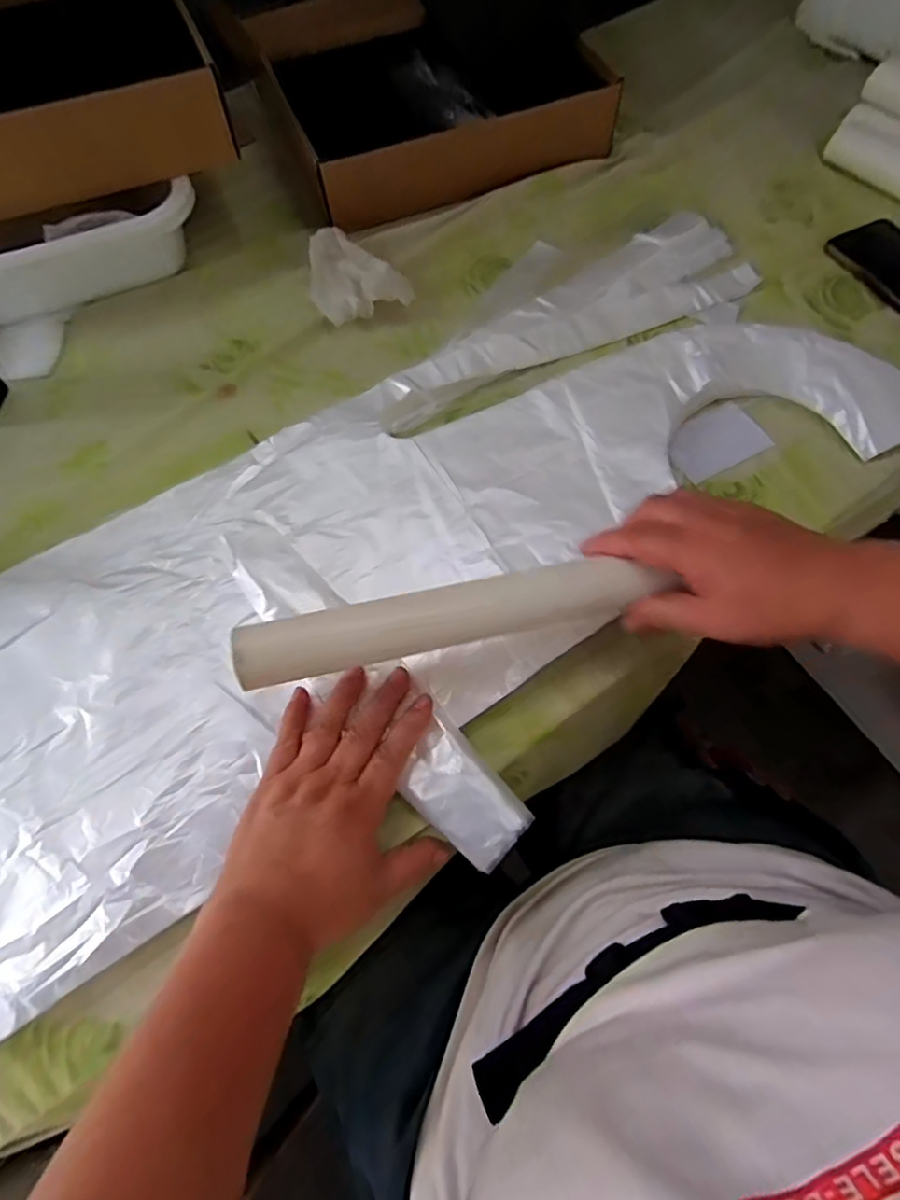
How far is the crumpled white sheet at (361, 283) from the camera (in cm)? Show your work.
Edge pixels: (310, 290), (413, 290)
True span: about 11.0 cm
Apparent span = 413 - 310 = 103 px
Focal length: about 590 px
Distance from the camera = focal length * true span / apparent span = 590 * 11.0 / 103 = 63.0 cm
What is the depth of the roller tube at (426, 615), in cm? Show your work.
Edge pixels: (231, 664), (673, 575)
True span: about 28.5 cm
Apparent span = sqrt((673 - 231)^2 + (664 - 575)^2) = 451 px
Distance from the camera = focal length * true span / apparent span = 590 * 28.5 / 451 = 37.3 cm
